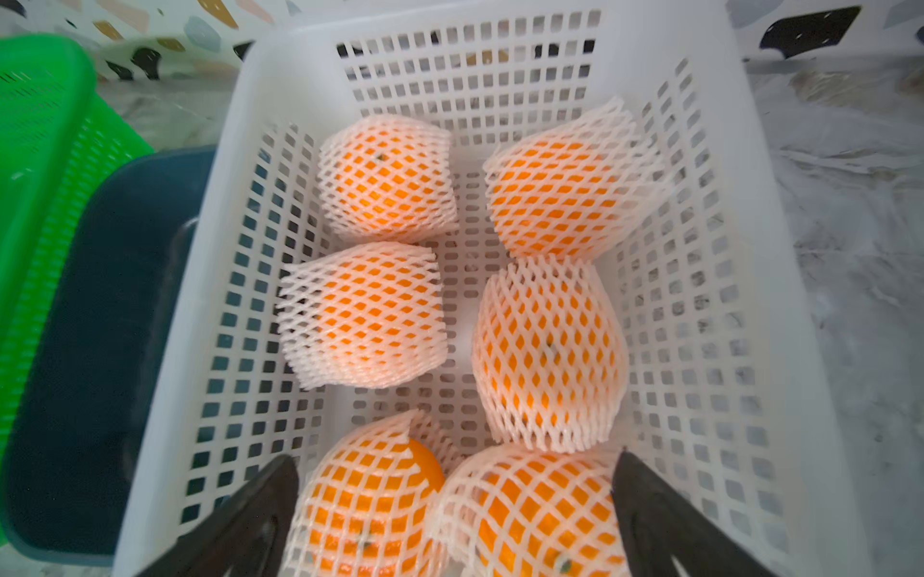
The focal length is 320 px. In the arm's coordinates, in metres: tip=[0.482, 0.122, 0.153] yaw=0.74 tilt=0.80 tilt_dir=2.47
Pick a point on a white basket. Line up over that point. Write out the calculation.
White basket: pixel (498, 70)
Going straight down, the gripper lands at: (482, 442)
Gap right in the image ≈ 0.017 m
Gap up in the image ≈ 0.211 m
Image right, in the arm's axes = (cos(yaw), sin(yaw)) = (cos(0.74), sin(0.74)) = (0.738, 0.674)
Image up, in the arm's axes = (-sin(yaw), cos(yaw)) = (-0.674, 0.738)
Move = gap right × image right + gap up × image up = 0.017 × (0.738, 0.674) + 0.211 × (-0.674, 0.738) = (-0.130, 0.167) m
Goal = tip + move = (0.482, 0.122) + (-0.130, 0.167) = (0.352, 0.289) m
Length of the move = √((-0.130)² + 0.167²) = 0.212 m
Lined up before moving (within 0.02 m)? 0.212 ≥ 0.02, so no
